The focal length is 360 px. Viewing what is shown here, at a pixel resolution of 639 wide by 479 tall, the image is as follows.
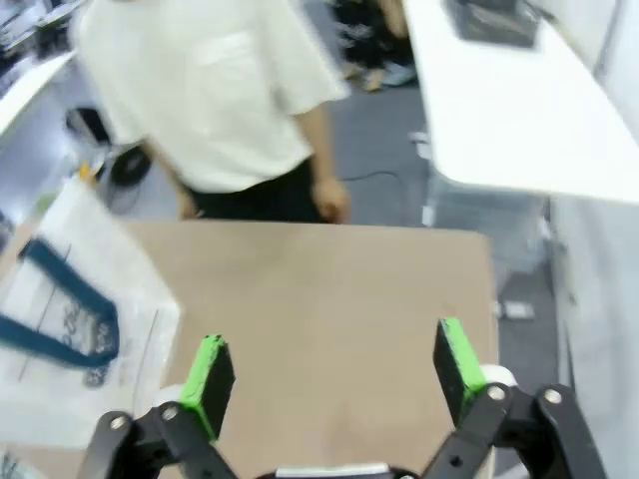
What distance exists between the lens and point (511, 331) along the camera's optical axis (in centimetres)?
134.0

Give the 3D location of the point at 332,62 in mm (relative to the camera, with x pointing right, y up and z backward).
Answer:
(97, 1401, -2523)

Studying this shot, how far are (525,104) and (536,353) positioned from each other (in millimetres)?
1017

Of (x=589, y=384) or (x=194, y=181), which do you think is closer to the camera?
(x=194, y=181)

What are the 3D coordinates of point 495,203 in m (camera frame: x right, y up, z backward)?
(0.862, 0.213, -1.636)

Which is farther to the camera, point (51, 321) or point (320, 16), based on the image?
point (320, 16)

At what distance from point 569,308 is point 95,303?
5.491ft

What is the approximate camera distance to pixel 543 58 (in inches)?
34.94

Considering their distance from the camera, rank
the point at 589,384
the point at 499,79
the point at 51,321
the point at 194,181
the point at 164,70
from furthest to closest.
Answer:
the point at 589,384 → the point at 499,79 → the point at 194,181 → the point at 164,70 → the point at 51,321

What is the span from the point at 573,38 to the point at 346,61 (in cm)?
170.8

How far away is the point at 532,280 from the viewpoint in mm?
1441

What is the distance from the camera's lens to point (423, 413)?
45.1 centimetres

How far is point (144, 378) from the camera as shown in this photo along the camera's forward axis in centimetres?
51.1

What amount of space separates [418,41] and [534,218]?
992 mm

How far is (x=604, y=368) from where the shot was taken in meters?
0.981

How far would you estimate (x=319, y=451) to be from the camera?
0.443 m

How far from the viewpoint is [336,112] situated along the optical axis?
217.4cm

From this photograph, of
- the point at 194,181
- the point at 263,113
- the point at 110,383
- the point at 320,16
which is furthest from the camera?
the point at 320,16

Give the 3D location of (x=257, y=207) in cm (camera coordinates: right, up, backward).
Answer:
(-14.5, 9.0, -82.2)

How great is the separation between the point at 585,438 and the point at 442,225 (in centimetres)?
163.3

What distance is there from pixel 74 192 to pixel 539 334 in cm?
161.8

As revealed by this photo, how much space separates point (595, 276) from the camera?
114.7 cm

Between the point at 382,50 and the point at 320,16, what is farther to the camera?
the point at 320,16
